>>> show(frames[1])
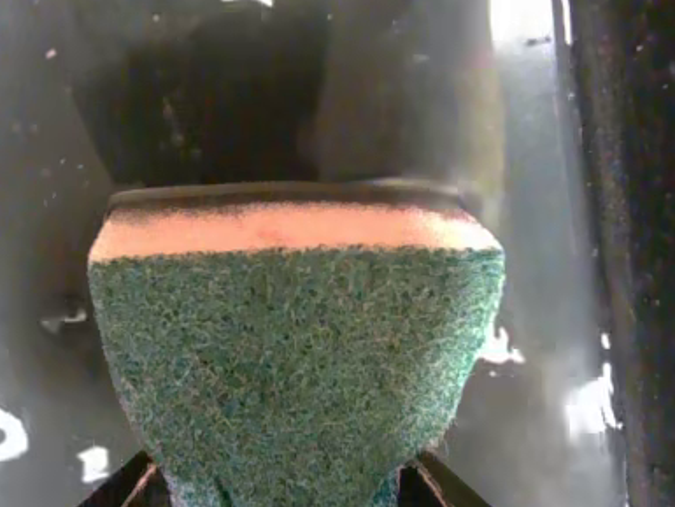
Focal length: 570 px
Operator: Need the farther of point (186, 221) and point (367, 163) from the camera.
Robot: Point (367, 163)
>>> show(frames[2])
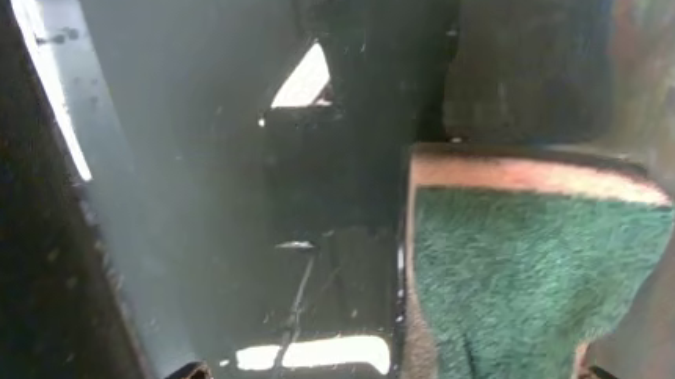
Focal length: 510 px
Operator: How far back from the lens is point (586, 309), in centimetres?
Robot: About 10.1 centimeters
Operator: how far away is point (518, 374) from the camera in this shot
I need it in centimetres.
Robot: About 10.8 centimeters
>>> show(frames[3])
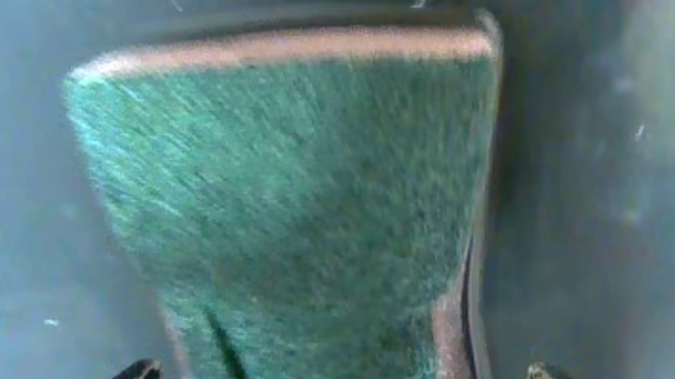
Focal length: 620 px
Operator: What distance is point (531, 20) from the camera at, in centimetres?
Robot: About 9.6 centimeters
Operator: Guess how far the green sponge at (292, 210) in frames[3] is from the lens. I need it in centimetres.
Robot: About 7.8 centimeters
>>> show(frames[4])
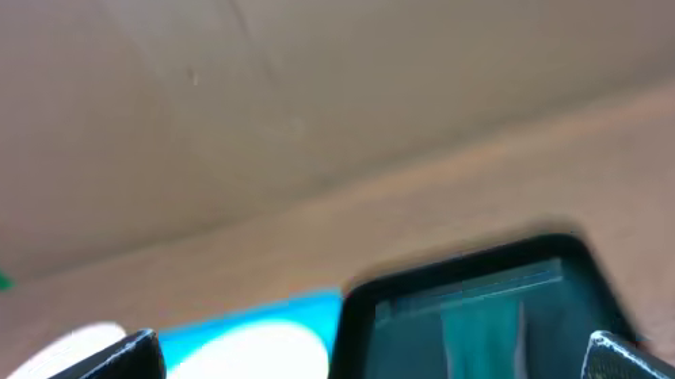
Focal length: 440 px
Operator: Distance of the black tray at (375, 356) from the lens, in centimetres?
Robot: About 33.4 centimeters
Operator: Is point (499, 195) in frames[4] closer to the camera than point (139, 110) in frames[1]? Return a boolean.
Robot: False
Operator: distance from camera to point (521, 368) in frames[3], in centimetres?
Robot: About 11.7 centimeters
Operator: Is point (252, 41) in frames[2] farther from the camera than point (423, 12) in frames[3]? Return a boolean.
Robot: True
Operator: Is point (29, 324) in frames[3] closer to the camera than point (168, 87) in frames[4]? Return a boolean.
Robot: True
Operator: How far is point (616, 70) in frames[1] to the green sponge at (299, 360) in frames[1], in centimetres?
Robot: About 6.3 centimeters
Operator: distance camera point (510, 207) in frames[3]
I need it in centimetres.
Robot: About 10.7 centimeters
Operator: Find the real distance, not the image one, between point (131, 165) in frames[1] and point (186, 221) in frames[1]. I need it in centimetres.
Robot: About 2.0 centimeters
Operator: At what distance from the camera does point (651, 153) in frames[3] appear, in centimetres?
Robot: About 10.2 centimeters
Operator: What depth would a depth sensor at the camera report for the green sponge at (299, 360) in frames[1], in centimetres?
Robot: About 7.5 centimeters
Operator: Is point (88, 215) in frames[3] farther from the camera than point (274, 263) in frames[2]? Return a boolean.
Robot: False
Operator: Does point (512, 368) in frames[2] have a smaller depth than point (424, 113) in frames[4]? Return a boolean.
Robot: True
